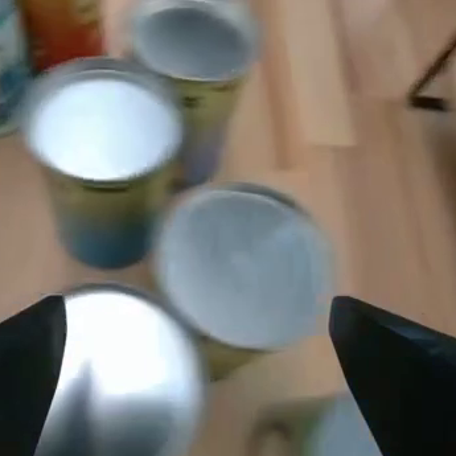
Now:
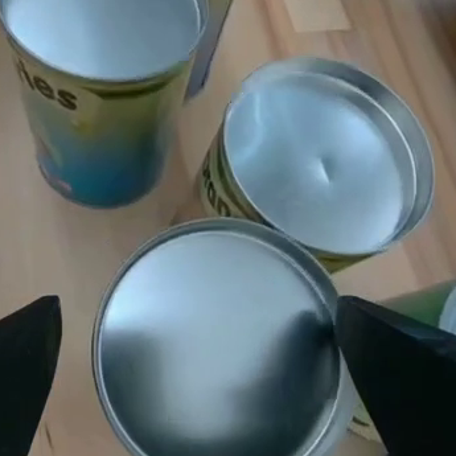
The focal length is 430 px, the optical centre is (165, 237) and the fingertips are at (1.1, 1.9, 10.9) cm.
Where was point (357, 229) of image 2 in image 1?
[263, 324]
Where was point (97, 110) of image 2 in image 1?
[86, 197]
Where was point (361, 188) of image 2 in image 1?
[275, 291]
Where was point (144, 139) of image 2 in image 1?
[127, 222]
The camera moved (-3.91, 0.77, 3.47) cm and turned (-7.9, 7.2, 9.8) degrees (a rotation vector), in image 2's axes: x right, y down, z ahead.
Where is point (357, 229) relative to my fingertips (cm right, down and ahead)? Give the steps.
Match in image 1: (263, 324)
Lens distortion: small
Corrected for the turn = (263, 324) rotated by (7.9, -7.2, -9.8) degrees = (214, 250)
Disparity in x = 214 − 357 = -143 px
Pixels from centre = 214 − 165 = 49 px
Depth = (focal length × move right − pixels from centre × move ahead) ÷ disparity = (430 × (-3.91) − 49 × 3.47) ÷ (-143) = (-1681.3 − 170.03) ÷ (-143) = -1851.33 ÷ (-143) = 12.9 cm
Right of the camera = (x − centre x) × depth ÷ focal length = (357 − 165) × 12.9 ÷ 430 = 5.8 cm
Down from the camera = (y − centre y) × depth ÷ focal length = (229 − 237) × 12.9 ÷ 430 = -0.2 cm
Offset = (right, down, depth) − fingertips = (5.8, -0.2, 12.9) − (1.1, 1.9, 10.9) = (4.7, -2.1, 2.0) cm
Between the fingers? no
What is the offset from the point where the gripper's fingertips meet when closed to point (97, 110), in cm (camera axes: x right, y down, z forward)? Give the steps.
Match in image 1: (86, 197)
Lens distortion: small
Corrected for the turn = (86, 197) rotated by (7.9, -7.2, -9.8) degrees = (15, 154)
Disparity in x = 15 − 97 = -82 px
Pixels from centre = 15 − 165 = -150 px
Depth = (focal length × move right − pixels from centre × move ahead) ÷ disparity = (430 × (-3.91) − (-150) × 3.47) ÷ (-82) = (-1681.3 − (-520.5)) ÷ (-82) = -1160.8 ÷ (-82) = 14.2 cm
Right of the camera = (x − centre x) × depth ÷ focal length = (97 − 165) × 14.2 ÷ 430 = -2.2 cm
Down from the camera = (y − centre y) × depth ÷ focal length = (110 − 237) × 14.2 ÷ 430 = -4.2 cm
Offset = (right, down, depth) − fingertips = (-2.2, -4.2, 14.2) − (1.1, 1.9, 10.9) = (-3.3, -6.1, 3.3) cm
Between the fingers? no
